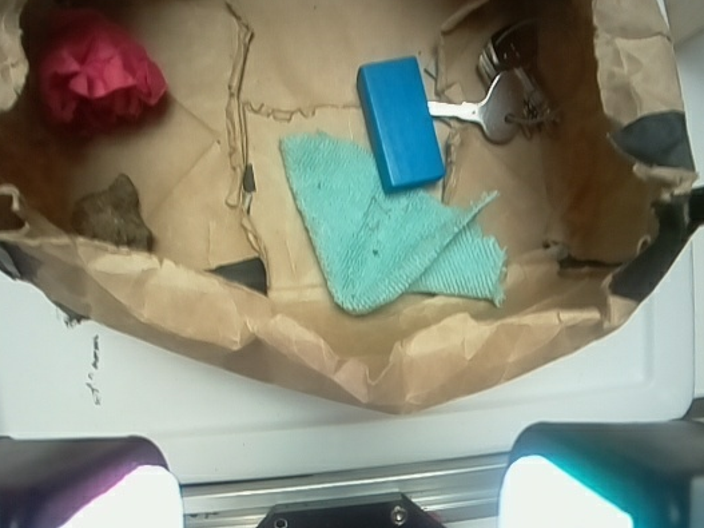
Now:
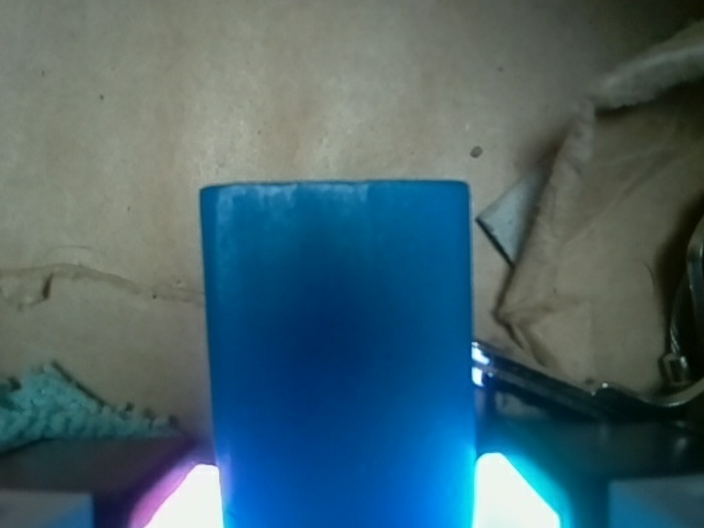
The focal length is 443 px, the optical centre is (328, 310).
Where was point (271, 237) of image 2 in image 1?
[378, 74]
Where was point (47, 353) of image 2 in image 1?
[317, 127]
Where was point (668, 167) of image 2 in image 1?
[471, 43]
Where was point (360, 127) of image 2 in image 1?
[388, 52]
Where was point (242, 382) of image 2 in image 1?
[378, 106]
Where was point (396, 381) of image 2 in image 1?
[411, 99]
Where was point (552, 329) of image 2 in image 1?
[450, 92]
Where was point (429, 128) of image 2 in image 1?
[405, 49]
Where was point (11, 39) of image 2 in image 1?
[289, 46]
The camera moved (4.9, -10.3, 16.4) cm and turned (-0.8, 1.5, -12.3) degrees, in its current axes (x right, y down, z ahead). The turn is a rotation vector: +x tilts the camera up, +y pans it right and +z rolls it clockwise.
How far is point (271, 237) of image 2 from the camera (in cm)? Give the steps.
Match in image 1: (378, 74)
Lens distortion: small
Corrected for the turn = (378, 74) rotated by (0.8, -1.5, 12.3) degrees = (417, 82)
Parallax in y = 82 - 237 = -155 px
Pixels from centre = 82 - 310 = -228 px
Depth = (focal length · move down - pixels from centre · move ahead) / parallax = (443 · (-10.3) - (-228) · 16.4) / (-155) = (-4562.9 - (-3739.2)) / (-155) = -823.7 / (-155) = 5.3 cm
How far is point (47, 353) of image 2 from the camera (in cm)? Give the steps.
Match in image 1: (317, 127)
Lens distortion: too large to triangulate
Depth by eye ≈ 6.1 cm
